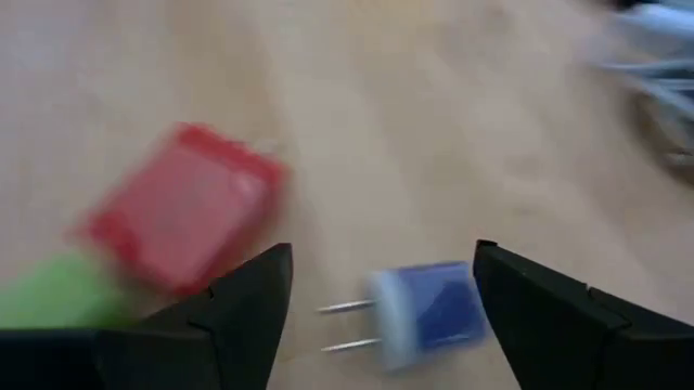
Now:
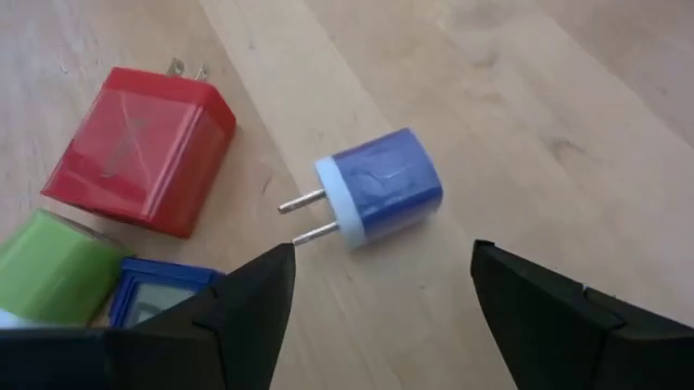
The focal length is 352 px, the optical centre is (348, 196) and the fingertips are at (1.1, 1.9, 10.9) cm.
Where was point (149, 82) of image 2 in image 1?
[220, 148]
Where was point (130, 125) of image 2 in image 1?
[189, 184]
